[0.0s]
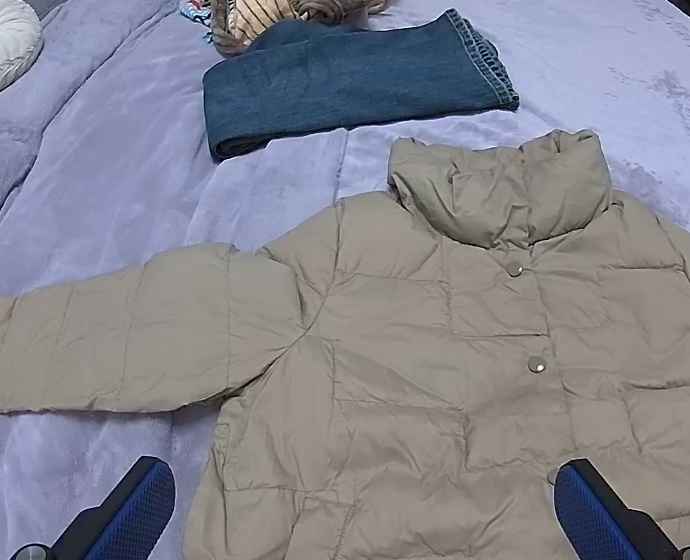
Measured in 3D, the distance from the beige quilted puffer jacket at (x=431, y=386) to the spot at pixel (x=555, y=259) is 184 mm.
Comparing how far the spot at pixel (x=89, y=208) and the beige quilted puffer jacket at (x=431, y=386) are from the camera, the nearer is the beige quilted puffer jacket at (x=431, y=386).
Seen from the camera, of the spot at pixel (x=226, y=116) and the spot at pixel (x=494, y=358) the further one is the spot at pixel (x=226, y=116).
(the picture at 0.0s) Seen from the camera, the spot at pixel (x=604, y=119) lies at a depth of 570 mm.
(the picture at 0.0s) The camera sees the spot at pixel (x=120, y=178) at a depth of 553 mm.
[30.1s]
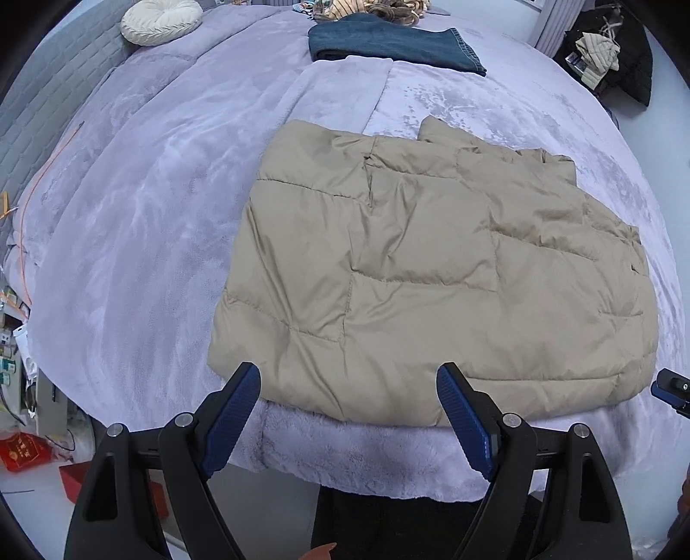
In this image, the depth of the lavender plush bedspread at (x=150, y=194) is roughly 267 mm.
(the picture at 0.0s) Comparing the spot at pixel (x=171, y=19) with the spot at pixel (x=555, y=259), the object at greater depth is the spot at pixel (x=171, y=19).
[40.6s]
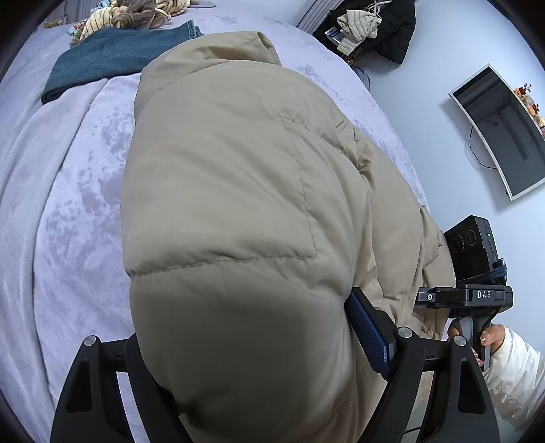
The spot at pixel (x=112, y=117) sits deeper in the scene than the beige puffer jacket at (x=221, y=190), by 162 mm.
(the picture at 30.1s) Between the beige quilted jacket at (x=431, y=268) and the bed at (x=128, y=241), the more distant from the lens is the bed.
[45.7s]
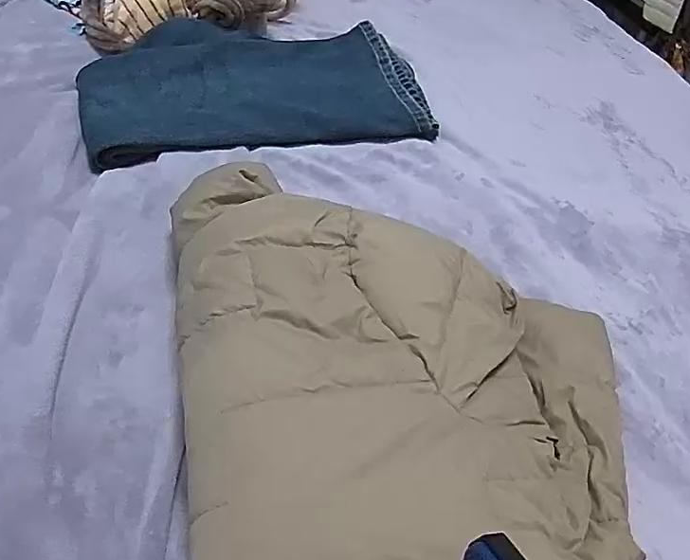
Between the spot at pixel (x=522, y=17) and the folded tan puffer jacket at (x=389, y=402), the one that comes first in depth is the folded tan puffer jacket at (x=389, y=402).
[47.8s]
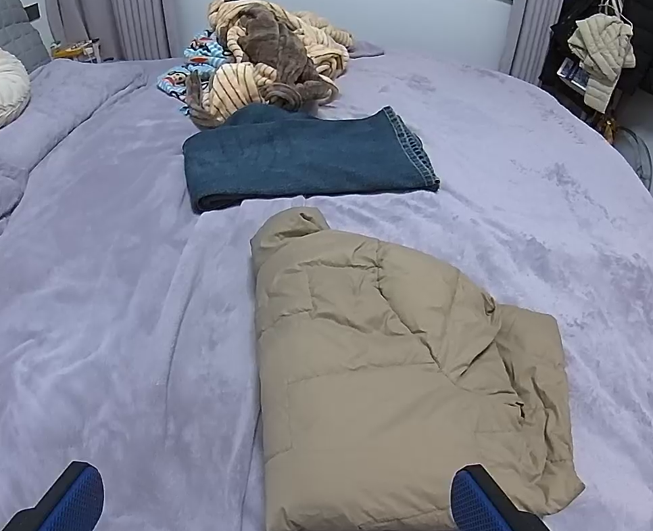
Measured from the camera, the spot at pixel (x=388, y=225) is 649 mm away.
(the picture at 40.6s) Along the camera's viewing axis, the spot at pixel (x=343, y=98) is 577 mm out.
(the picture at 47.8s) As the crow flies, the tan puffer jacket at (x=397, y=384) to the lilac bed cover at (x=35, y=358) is 414 mm.
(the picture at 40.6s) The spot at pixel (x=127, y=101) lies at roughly 259 mm from the camera.
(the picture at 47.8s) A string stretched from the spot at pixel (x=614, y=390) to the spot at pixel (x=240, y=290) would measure 527 mm.
